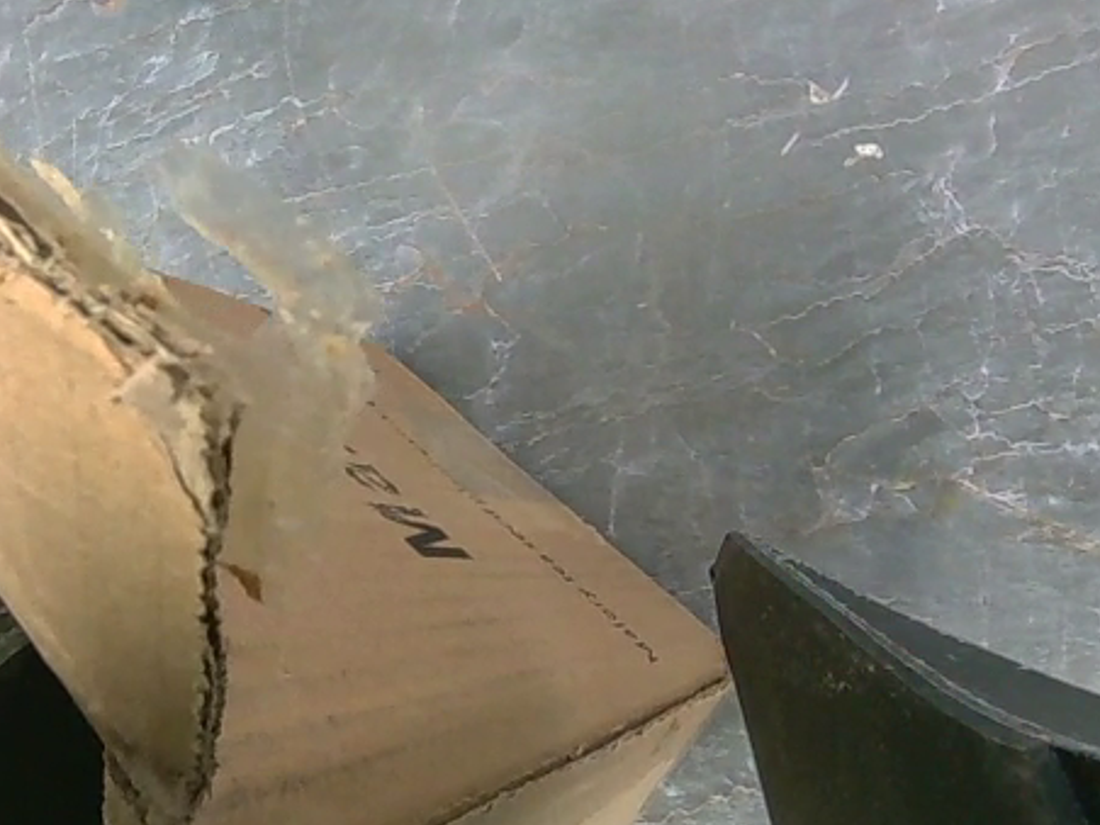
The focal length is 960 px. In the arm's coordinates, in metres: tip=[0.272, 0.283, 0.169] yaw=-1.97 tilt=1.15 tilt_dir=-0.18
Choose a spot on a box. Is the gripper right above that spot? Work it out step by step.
Box: pixel (59, 451)
Going straight down, the gripper lands at: (445, 556)
Offset right in the picture ≈ 0.009 m (measured parallel to the ground, though from here the point appears left of the landing spot)
Offset up in the picture ≈ 0.000 m
Picture right, in the arm's axes = (cos(yaw), sin(yaw)) = (cos(-1.97), sin(-1.97)) = (-0.389, -0.921)
Picture up, in the arm's axes = (-sin(yaw), cos(yaw)) = (0.921, -0.389)
Move = offset right * picture right + offset up * picture up = 0.009 * (-0.389, -0.921) + 0.000 * (0.921, -0.389) = (-0.004, -0.008) m
Goal = tip + move = (0.272, 0.283) + (-0.004, -0.008) = (0.268, 0.275) m
Length of the move = sqrt((-0.004)^2 + (-0.008)^2) = 0.009 m
Lined up (within 0.02 m)? 0.009 < 0.02, so yes
